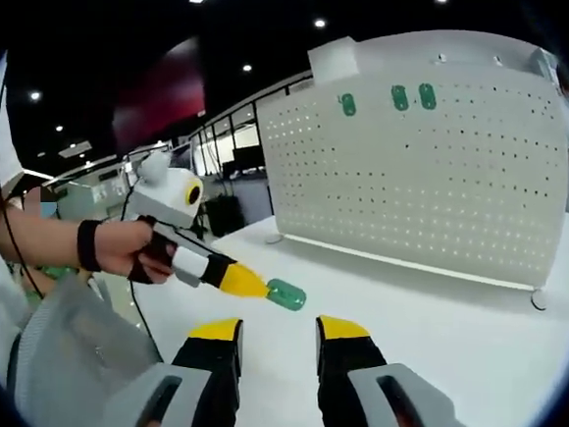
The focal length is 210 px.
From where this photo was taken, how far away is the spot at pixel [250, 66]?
319.7 cm
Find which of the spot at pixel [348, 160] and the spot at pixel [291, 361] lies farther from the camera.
the spot at pixel [348, 160]
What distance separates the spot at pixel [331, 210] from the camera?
45.6 cm
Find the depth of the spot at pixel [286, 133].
47.1 cm
